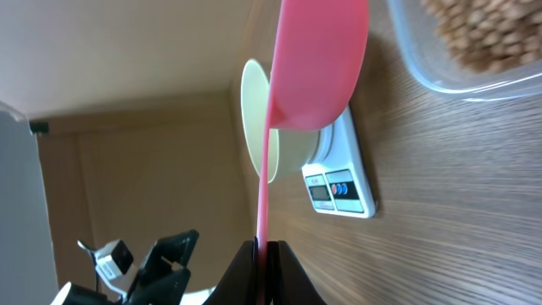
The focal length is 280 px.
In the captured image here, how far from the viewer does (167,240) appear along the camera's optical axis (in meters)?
0.463

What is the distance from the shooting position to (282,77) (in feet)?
0.324

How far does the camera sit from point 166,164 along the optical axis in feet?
3.612

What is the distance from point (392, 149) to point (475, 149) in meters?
0.087

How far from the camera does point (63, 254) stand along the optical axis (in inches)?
39.51

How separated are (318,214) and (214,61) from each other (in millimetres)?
646

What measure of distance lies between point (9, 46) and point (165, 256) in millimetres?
621

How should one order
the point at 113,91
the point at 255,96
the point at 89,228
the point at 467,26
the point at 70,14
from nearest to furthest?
the point at 467,26 < the point at 255,96 < the point at 70,14 < the point at 113,91 < the point at 89,228

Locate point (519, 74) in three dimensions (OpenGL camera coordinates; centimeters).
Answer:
(9.6, 3.0, -10.8)

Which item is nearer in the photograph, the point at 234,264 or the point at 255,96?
the point at 234,264

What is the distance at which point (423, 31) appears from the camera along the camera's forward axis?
0.147m

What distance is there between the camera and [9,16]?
0.545 m

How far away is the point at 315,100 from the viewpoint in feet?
0.341

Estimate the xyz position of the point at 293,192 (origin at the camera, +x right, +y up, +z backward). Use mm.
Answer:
(48, -84, -593)

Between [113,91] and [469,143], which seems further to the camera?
[113,91]

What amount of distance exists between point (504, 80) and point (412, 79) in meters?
0.142

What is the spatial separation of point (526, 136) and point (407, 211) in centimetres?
13.0

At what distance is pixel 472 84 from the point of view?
125 millimetres

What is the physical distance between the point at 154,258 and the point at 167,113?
78.2 centimetres

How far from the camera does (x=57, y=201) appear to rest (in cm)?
101.5

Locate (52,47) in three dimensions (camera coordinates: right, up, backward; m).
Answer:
(-0.533, 0.255, -0.662)

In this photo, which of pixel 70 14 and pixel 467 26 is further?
pixel 70 14

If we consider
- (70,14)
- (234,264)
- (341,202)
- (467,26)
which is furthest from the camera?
(70,14)
